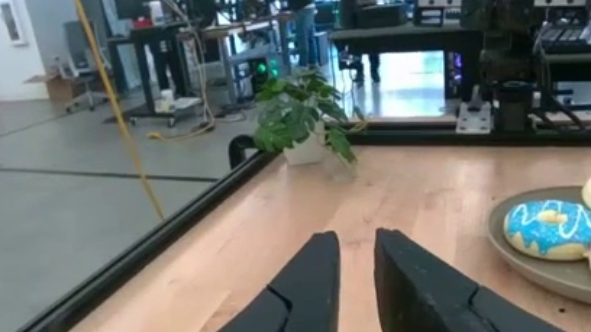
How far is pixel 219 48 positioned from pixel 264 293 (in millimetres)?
4158

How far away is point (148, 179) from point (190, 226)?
2.511m

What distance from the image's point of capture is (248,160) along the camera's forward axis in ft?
2.329

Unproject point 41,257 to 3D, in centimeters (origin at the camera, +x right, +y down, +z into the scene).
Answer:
(-116.1, 41.6, 216.4)

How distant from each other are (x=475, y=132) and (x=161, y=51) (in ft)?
12.235

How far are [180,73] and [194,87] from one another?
0.189 meters

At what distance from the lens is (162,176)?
9.731 ft

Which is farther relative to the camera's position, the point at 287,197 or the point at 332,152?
the point at 332,152

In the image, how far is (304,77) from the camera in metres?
0.732

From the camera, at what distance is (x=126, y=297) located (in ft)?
1.437

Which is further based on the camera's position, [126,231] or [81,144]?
[81,144]

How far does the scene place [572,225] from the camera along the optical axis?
40.0 cm

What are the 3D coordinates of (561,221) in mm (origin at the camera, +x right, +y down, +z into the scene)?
(238, 49, 412)

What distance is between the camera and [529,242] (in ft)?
1.320

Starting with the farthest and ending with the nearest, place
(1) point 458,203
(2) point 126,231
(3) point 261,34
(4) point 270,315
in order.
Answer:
(3) point 261,34 > (2) point 126,231 > (1) point 458,203 > (4) point 270,315

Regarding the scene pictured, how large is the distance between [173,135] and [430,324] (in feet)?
12.629

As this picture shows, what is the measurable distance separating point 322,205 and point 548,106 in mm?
401

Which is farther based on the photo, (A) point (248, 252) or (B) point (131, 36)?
(B) point (131, 36)

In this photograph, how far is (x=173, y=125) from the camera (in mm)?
3928

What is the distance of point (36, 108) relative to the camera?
512.8cm

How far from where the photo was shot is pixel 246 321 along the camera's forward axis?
0.214 feet

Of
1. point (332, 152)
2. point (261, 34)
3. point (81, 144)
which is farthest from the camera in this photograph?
point (261, 34)

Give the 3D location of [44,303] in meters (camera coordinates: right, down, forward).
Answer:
(-0.961, 0.525, 1.813)
